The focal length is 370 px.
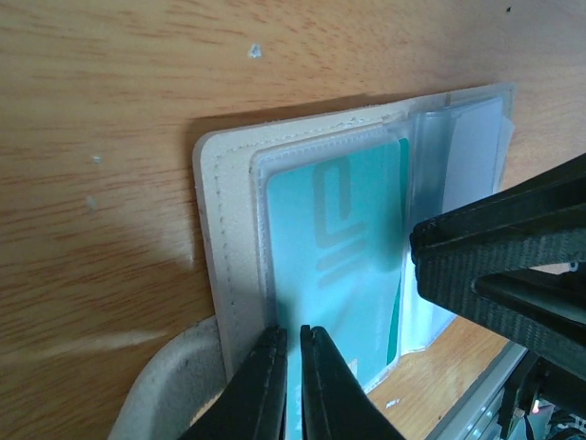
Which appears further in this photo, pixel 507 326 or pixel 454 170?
pixel 454 170

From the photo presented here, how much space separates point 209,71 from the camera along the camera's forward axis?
0.234ft

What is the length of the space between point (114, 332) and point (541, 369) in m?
0.445

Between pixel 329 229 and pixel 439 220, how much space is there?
1.68 inches

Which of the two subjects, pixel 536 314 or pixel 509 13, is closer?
pixel 536 314

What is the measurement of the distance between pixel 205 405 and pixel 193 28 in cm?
8.2

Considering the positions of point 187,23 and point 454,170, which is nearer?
point 187,23

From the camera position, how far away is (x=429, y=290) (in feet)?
0.359

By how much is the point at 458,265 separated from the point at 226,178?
0.225 feet

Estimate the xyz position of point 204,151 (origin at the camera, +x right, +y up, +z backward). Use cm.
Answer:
(-1.7, 1.3, -7.1)

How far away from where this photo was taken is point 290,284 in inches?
3.71

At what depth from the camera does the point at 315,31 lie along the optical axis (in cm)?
8.7

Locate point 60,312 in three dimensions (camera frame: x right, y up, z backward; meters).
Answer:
(-0.040, -0.016, -0.064)

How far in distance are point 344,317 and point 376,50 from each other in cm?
7.8

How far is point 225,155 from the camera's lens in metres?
0.075

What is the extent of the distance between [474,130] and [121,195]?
12.8 cm

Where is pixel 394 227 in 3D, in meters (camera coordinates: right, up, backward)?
(0.033, -0.002, -0.120)

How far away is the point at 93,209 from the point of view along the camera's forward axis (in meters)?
0.063

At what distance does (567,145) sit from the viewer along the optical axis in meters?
0.290

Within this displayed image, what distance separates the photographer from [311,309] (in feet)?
0.335

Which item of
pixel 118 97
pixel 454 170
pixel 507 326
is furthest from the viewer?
pixel 454 170

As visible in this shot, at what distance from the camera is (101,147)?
0.202 feet

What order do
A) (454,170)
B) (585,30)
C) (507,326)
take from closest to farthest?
(507,326)
(454,170)
(585,30)
